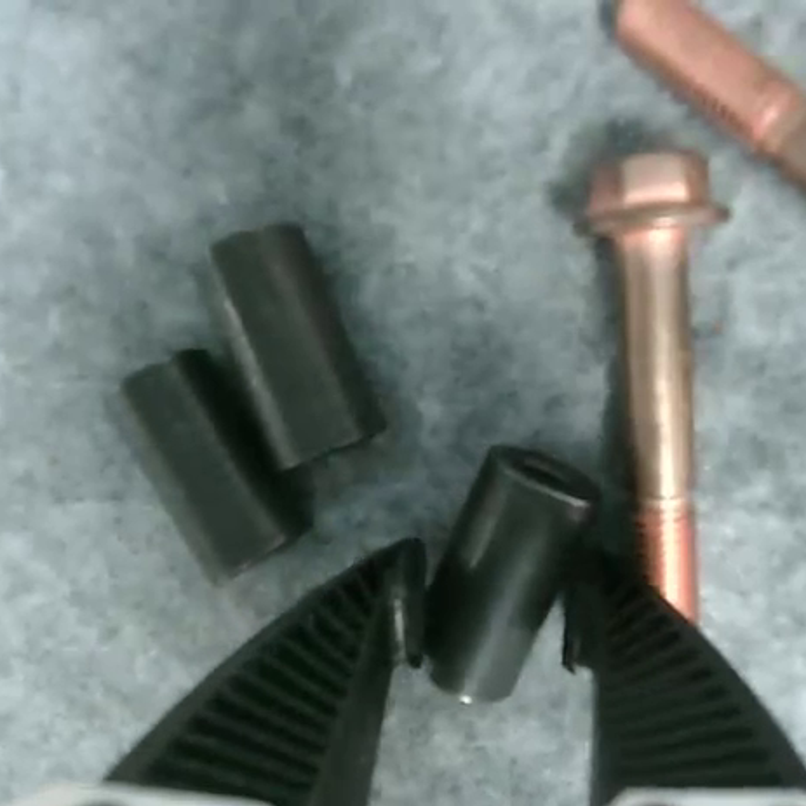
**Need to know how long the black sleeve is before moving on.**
3.6cm end to end.

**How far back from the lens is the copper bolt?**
Depth: 10.5cm.

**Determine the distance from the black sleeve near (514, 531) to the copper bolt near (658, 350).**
Best guess: 3.1cm.

